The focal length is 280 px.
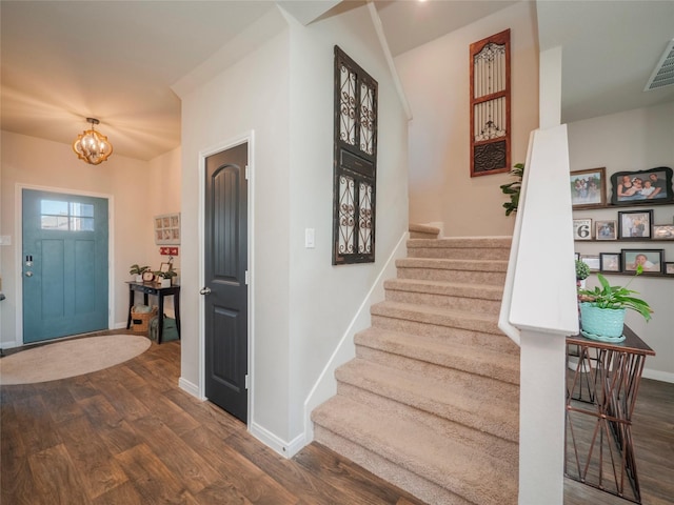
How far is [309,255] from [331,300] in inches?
15.7

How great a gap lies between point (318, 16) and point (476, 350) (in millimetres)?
2297

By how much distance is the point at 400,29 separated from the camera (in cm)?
373

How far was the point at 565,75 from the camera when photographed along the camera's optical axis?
2.57m

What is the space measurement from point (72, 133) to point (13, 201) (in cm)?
114

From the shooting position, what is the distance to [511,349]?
1732 mm

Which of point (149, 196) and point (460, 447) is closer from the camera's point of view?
point (460, 447)

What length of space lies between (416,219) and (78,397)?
412 centimetres

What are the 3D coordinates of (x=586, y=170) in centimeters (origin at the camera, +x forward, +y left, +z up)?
(326, -287, 94)

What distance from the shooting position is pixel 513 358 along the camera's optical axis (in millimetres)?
1672

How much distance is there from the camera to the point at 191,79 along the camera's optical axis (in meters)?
2.36

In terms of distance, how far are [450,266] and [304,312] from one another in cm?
137

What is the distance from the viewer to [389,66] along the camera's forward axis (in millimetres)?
2699

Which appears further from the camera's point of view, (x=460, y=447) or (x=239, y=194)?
(x=239, y=194)

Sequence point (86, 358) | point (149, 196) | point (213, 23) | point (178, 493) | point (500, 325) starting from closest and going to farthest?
point (500, 325) → point (178, 493) → point (213, 23) → point (86, 358) → point (149, 196)

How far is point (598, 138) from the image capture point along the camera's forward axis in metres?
3.21

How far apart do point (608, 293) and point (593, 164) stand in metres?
2.67

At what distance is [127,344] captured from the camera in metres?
3.67

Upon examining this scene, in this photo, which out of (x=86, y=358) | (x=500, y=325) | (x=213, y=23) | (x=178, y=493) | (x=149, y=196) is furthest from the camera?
(x=149, y=196)

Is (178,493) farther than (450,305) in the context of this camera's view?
No

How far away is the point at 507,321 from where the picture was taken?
3.36 feet

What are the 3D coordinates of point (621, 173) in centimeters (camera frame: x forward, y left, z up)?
(306, -309, 86)

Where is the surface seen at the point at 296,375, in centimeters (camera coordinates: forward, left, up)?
(175, 25, -76)
